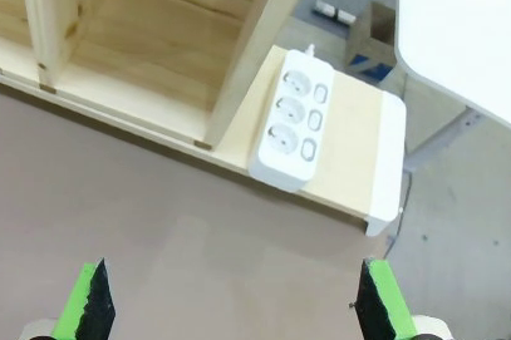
the white power strip grip opening: 7 cm
